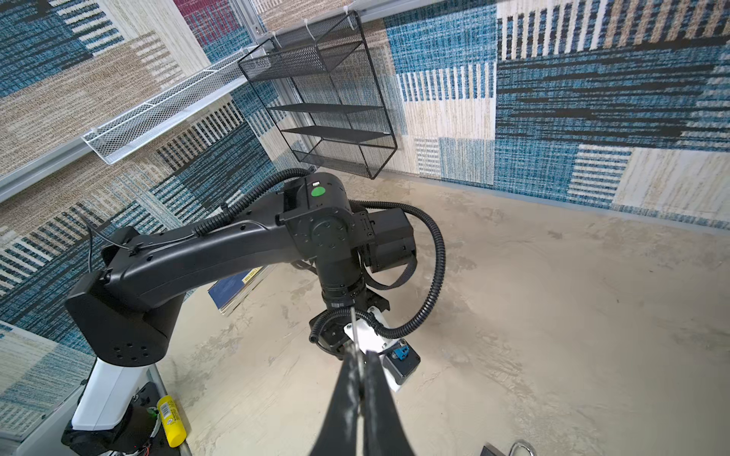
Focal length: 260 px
range to the surface at (x=492, y=193) (centimetres) ... 58
depth reading for the surface at (x=432, y=36) (centimetres) ... 48
nearer of the surface at (x=561, y=401) and the surface at (x=170, y=100) ... surface at (x=561, y=401)
the surface at (x=108, y=308) depth from viewpoint (centimetres) ... 24
